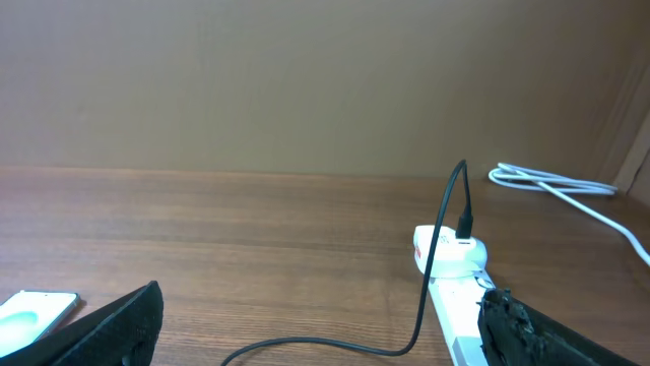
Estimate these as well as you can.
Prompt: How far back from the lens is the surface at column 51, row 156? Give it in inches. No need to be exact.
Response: 25 inches.

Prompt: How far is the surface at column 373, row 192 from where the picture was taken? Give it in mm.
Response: 584 millimeters.

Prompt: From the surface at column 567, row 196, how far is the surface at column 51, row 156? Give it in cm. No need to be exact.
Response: 97 centimeters.

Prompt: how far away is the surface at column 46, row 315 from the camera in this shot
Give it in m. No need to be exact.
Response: 0.31 meters.

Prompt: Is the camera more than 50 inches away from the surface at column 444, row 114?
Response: No.

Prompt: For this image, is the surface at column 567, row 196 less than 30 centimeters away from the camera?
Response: No.

